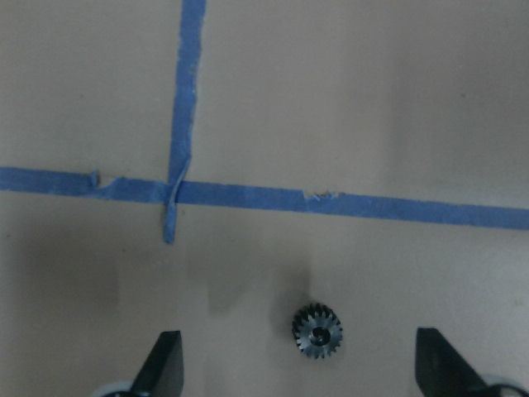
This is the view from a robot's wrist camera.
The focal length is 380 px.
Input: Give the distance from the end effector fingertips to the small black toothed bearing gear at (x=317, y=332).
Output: 1cm
